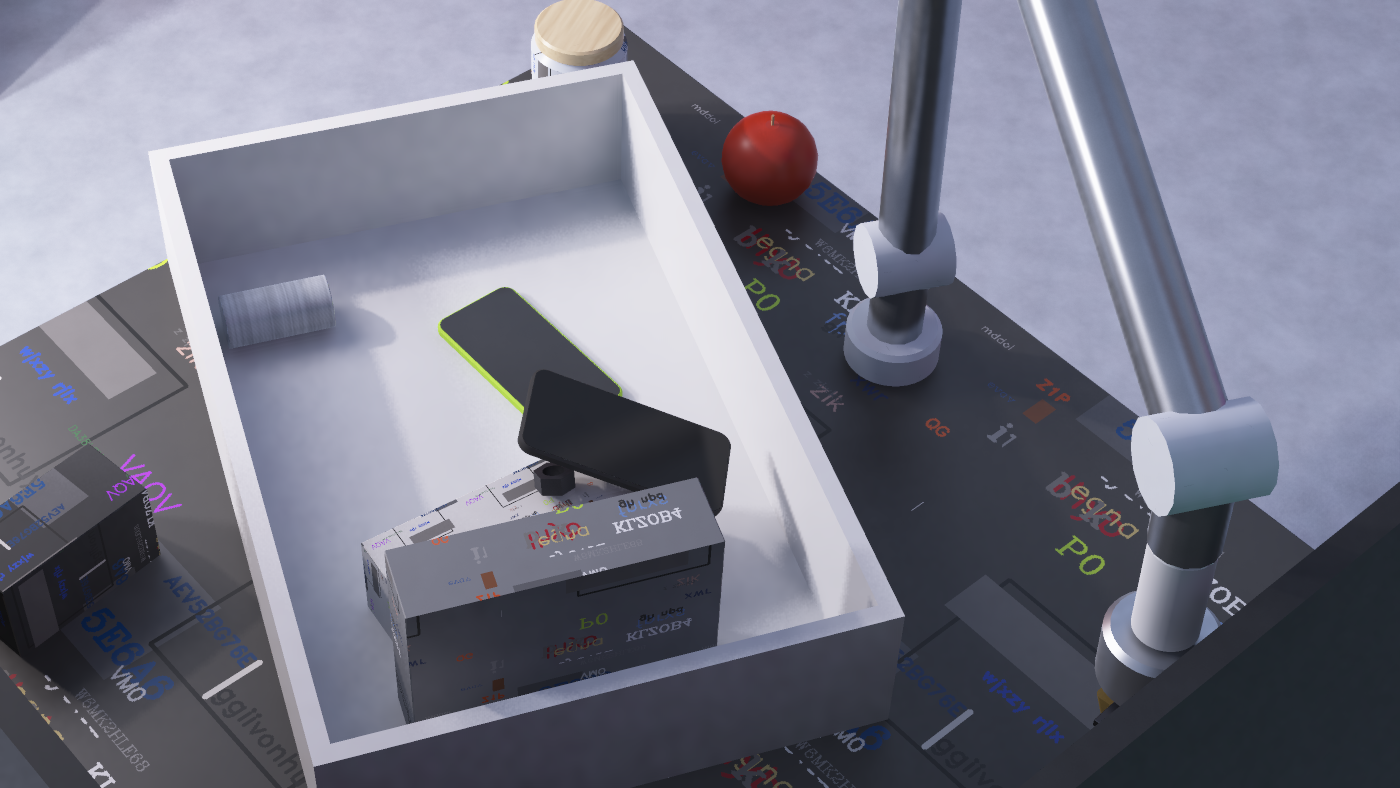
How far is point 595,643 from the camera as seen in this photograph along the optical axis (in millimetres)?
1590

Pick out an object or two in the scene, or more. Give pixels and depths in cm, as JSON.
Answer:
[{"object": "box", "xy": [554, 598], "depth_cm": 153.7}, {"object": "nut", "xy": [553, 480], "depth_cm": 167.6}]

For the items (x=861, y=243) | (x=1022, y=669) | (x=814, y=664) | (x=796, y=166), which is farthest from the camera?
(x=796, y=166)

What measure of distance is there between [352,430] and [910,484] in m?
0.43

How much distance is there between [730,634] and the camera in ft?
5.61

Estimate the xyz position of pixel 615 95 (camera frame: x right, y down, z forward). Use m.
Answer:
(-0.070, -0.247, 1.962)

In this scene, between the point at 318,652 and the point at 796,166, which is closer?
the point at 318,652

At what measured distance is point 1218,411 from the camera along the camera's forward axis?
1.33 metres

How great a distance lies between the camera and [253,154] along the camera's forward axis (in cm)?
188.1

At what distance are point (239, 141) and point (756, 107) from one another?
4.252 feet

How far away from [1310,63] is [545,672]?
6.371ft

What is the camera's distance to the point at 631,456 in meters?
1.70

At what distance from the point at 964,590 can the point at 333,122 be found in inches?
24.59

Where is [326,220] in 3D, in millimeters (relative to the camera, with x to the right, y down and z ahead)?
(-309, -143, 1957)

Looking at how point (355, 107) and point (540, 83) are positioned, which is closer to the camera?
point (540, 83)

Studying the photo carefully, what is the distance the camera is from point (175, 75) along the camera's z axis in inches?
121.40

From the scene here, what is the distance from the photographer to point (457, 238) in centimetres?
197.7

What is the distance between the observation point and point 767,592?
173.7 centimetres
